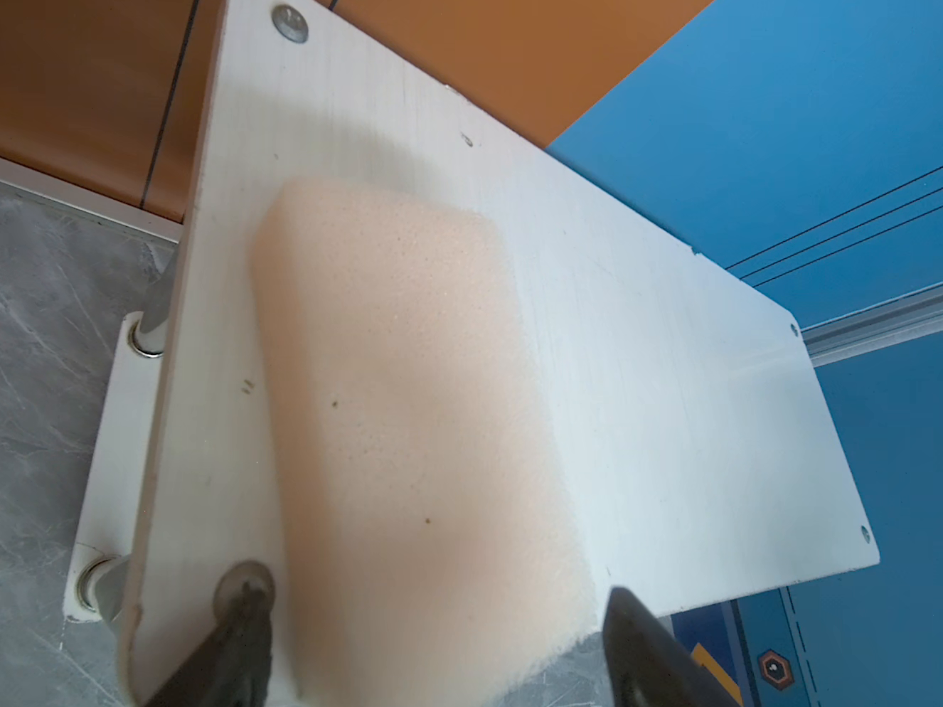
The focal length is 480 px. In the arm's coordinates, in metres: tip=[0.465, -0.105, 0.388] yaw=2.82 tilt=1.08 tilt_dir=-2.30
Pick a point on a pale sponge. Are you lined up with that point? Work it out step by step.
Pale sponge: at (438, 573)
Where the gripper would land if it went straight down: (432, 621)
Offset right in the image ≈ 0.000 m
Offset up in the image ≈ 0.009 m
Image right, in the arm's axes = (cos(yaw), sin(yaw)) = (cos(2.82), sin(2.82)) = (-0.949, 0.316)
Image up, in the arm's axes = (-sin(yaw), cos(yaw)) = (-0.316, -0.949)
Move = offset right × image right + offset up × image up = 0.000 × (-0.949, 0.316) + 0.009 × (-0.316, -0.949) = (-0.003, -0.009) m
New position = tip + move = (0.465, -0.105) + (-0.003, -0.009) = (0.462, -0.114) m
Distance to move = √((-0.003)² + (-0.009)²) = 0.009 m
Lined up (within 0.02 m)? 0.009 < 0.02, so yes
